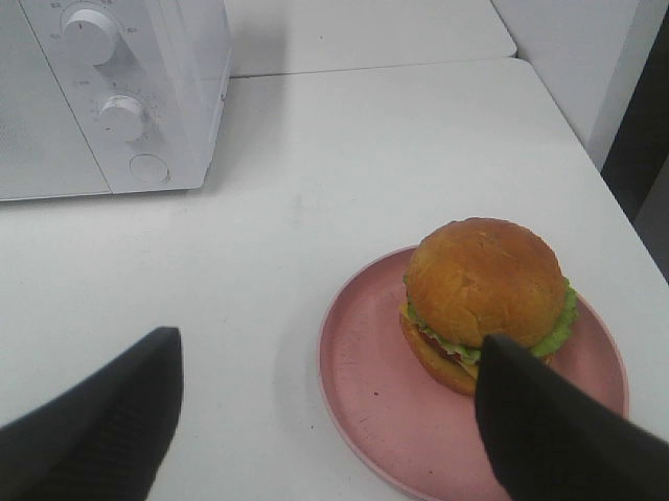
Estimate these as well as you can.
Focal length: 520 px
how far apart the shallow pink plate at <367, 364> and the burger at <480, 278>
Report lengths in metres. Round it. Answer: Around 0.12 m, point to point.
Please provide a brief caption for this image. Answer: Burger on a pink plate
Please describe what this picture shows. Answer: A burger with a lettuce-like green layer rests on a pink plate on a white surface, with a grey panel bearing round knobs behind it and dark, blurred gripper fingers in the foreground.
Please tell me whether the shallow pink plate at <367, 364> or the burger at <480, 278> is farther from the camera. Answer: The shallow pink plate, by depth.
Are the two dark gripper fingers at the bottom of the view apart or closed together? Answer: The gripper fingers are apart.
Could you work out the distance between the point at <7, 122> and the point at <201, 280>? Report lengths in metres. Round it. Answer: roughly 0.21 m
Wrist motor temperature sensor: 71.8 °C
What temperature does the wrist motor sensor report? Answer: The wrist motor sensor reports 71.8 °C.
